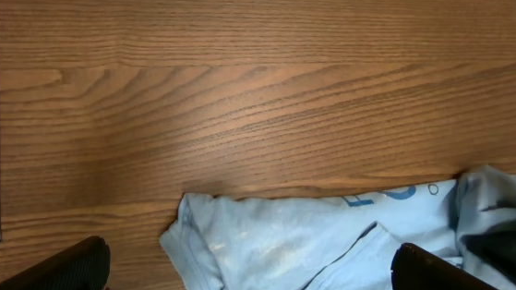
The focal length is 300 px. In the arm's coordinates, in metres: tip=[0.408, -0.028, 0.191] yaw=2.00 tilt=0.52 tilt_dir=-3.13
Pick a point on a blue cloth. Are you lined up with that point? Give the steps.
Blue cloth: at (277, 256)
Going straight down, the gripper lands at: (204, 185)
Gap right in the picture: about 0.068 m
Gap up in the picture: about -0.066 m
Picture right, in the arm's axes = (cos(yaw), sin(yaw)) = (cos(2.00), sin(2.00)) = (-0.416, 0.909)
Picture up, in the arm's axes = (-sin(yaw), cos(yaw)) = (-0.909, -0.416)
Move = gap right * picture right + gap up * picture up = 0.068 * (-0.416, 0.909) + (-0.066) * (-0.909, -0.416) = (0.032, 0.089) m
Goal = tip + move = (0.408, -0.028) + (0.032, 0.089) = (0.440, 0.061) m
Distance to move = sqrt(0.032^2 + 0.089^2) = 0.095 m
Lined up (within 0.02 m)? 0.095 >= 0.02, so no
